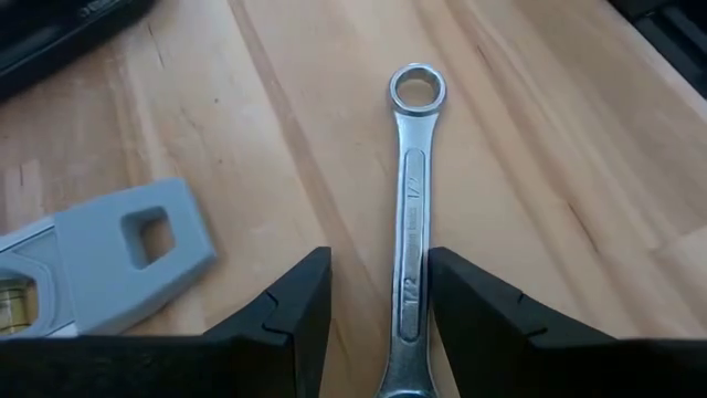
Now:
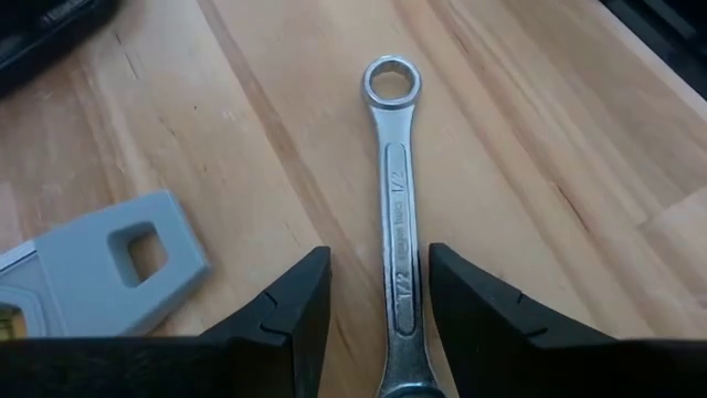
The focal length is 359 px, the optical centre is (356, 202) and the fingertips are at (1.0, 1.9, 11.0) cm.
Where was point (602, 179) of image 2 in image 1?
[615, 200]
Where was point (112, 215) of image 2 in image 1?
[127, 197]
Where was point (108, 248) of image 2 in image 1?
[121, 229]
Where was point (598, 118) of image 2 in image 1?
[615, 139]
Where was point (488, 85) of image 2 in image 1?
[506, 98]
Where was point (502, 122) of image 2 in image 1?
[517, 136]
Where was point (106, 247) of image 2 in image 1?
[119, 228]
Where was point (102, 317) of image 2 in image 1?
[108, 295]
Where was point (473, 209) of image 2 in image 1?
[484, 220]
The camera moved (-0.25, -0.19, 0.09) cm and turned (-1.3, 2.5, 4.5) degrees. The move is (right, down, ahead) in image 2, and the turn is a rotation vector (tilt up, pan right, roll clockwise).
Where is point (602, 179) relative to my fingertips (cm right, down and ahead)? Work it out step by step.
Match in image 1: (615, 200)
Lens distortion: small
Corrected for the turn = (615, 200) rotated by (1.3, -2.5, -4.5) degrees = (591, 173)
Shift in x = 591 - 602 = -11 px
Pixels from centre = 591 - 356 = 235 px
Depth = (focal length * move right - pixels from centre * move ahead) / shift = (359 * (-0.25) - 235 * 0.09) / (-11) = (-89.75 - 21.15) / (-11) = -110.9 / (-11) = 10.1 cm
Right of the camera = (x - centre x) * depth / focal length = (602 - 356) * 10.1 / 359 = 6.9 cm
Down from the camera = (y - centre y) * depth / focal length = (179 - 202) * 10.1 / 359 = -0.6 cm
Offset = (right, down, depth) - fingertips = (6.9, -0.6, 10.1) - (1.0, 1.9, 11.0) = (5.9, -2.5, -0.9) cm
Is that point where the fingertips would close? no
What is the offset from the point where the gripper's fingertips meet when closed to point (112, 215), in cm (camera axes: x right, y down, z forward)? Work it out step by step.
Match in image 1: (127, 197)
Lens distortion: small
Corrected for the turn = (127, 197) rotated by (1.3, -2.5, -4.5) degrees = (104, 208)
Shift in x = 104 - 112 = -8 px, too small to triangulate
Depth by eye: about 10.5 cm
Right of the camera = (x - centre x) * depth / focal length = (112 - 356) * 10.5 / 359 = -7.1 cm
Down from the camera = (y - centre y) * depth / focal length = (215 - 202) * 10.5 / 359 = 0.4 cm
Offset = (right, down, depth) - fingertips = (-7.1, 0.4, 10.5) - (1.0, 1.9, 11.0) = (-8.1, -1.5, -0.5) cm
Is that point where the fingertips would close? no
